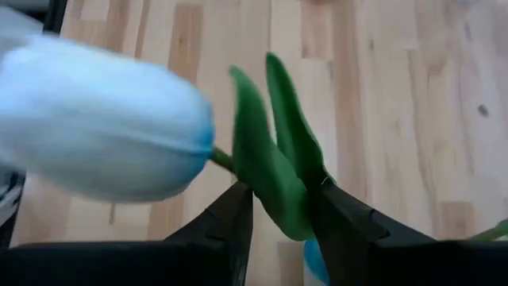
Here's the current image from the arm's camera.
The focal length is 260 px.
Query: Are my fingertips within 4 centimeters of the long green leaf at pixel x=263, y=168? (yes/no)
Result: Yes
